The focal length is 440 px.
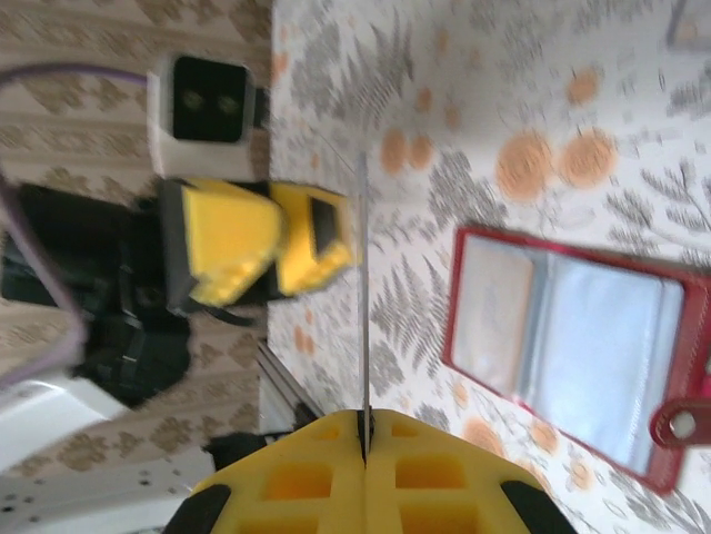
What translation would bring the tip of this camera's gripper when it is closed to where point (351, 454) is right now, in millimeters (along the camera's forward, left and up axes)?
(-23, 2, 5)

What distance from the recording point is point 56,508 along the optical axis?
1.220 ft

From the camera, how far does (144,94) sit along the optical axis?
25.43 inches

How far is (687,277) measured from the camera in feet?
0.610

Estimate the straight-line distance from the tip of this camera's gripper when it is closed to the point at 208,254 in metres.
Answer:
0.100

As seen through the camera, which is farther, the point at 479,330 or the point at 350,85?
the point at 350,85

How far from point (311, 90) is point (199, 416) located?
59.9 centimetres

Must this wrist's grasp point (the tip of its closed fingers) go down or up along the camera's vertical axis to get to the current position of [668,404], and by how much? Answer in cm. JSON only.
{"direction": "down", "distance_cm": 2.5}

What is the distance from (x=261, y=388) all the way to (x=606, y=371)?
68.8 centimetres

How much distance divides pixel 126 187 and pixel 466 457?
0.715 m

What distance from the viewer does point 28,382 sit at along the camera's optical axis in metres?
0.293

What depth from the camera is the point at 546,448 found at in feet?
0.850

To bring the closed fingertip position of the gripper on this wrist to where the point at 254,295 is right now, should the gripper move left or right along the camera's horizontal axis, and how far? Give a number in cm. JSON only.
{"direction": "left", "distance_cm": 5.6}

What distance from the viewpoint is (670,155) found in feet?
0.629

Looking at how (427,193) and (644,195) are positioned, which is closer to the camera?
(644,195)

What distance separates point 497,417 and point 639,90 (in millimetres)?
209

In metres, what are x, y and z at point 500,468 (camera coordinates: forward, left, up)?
(0.065, -0.021, -0.030)

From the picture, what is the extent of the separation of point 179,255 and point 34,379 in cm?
20.3

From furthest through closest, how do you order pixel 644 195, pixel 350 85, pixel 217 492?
1. pixel 350 85
2. pixel 644 195
3. pixel 217 492

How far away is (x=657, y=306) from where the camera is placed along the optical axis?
0.191 metres

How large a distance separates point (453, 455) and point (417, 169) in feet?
1.010

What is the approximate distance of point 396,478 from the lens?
0.211 feet

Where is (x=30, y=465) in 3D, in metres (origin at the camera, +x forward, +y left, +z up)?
(0.658, 0.503, -0.305)

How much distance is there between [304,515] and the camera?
0.188 ft

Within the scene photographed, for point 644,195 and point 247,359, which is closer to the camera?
point 644,195

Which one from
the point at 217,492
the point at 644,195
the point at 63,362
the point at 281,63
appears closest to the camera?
the point at 217,492

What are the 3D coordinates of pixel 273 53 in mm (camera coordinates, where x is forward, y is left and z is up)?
(653, 129, 321)
